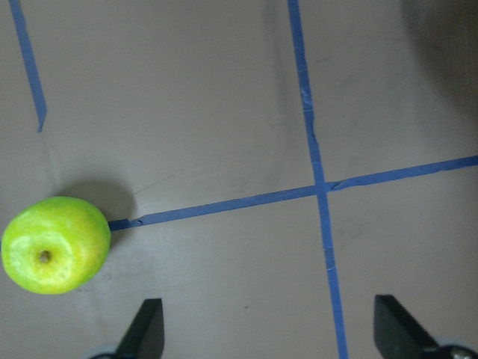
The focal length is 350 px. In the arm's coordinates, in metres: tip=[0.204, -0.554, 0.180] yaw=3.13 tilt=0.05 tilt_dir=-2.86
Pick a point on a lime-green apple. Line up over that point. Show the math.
Lime-green apple: at (55, 244)
Where the gripper would land: (244, 220)
Offset right in the picture ~ -0.153 m
Offset up in the picture ~ -0.001 m
Picture right, in the arm's axes = (cos(yaw), sin(yaw)) = (cos(3.13), sin(3.13)) = (-1.000, 0.012)
Picture up, in the arm's axes = (-sin(yaw), cos(yaw)) = (-0.012, -1.000)
Move = offset right * picture right + offset up * picture up = -0.153 * (-1.000, 0.012) + (-0.001) * (-0.012, -1.000) = (0.153, -0.001) m
Target = tip + move = (0.204, -0.554) + (0.153, -0.001) = (0.357, -0.555) m
Distance to move = sqrt(0.153**2 + (-0.001)**2) = 0.153 m
Already lined up (within 0.02 m)? 0.153 >= 0.02, so no
